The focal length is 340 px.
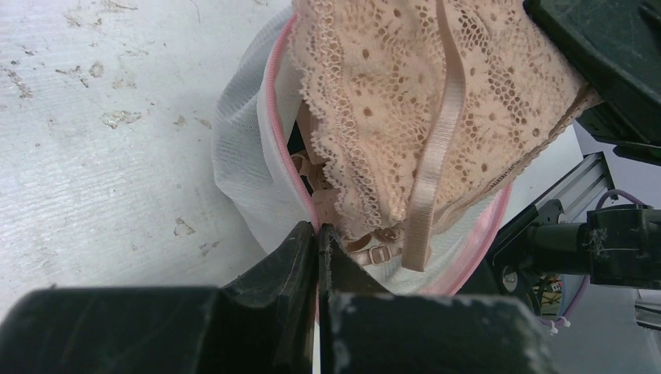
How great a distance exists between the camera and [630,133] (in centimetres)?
14.9

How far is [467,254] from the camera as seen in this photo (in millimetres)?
177

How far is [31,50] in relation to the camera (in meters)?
0.19

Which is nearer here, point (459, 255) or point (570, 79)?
point (570, 79)

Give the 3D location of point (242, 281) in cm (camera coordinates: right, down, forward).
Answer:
(-2.1, 2.2, 8.3)

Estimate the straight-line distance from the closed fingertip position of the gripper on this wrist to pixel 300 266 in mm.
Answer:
55

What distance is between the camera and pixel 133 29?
22.2 centimetres

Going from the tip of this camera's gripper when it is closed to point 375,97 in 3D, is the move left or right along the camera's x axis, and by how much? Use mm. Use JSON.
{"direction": "right", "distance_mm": 20}

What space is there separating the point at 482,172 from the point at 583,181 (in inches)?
22.55

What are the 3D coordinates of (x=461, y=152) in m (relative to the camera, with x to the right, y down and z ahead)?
(0.046, -0.014, 0.118)

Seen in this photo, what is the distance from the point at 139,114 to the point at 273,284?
0.623 feet

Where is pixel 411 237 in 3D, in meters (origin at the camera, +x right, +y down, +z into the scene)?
(0.029, 0.016, 0.116)

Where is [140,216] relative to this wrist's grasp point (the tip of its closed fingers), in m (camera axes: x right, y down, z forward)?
(-0.113, -0.001, 0.060)

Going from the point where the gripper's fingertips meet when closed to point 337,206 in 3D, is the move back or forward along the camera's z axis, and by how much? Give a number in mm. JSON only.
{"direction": "back", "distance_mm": 39}

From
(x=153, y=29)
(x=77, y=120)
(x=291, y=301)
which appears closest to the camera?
(x=291, y=301)

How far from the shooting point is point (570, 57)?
0.422ft

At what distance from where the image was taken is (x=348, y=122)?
101mm

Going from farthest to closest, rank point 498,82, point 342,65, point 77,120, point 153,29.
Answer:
point 153,29 > point 77,120 > point 498,82 > point 342,65

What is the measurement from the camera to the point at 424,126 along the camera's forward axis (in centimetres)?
11.2

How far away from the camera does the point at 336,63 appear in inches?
3.80

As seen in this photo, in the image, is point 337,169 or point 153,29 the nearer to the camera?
point 337,169

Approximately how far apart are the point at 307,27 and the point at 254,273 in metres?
0.07

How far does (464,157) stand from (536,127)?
0.112 ft

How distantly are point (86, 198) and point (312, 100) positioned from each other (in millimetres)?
172

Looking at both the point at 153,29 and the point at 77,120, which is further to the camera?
the point at 153,29

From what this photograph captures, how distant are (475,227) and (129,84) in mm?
228

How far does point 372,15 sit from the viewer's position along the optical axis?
0.10 metres
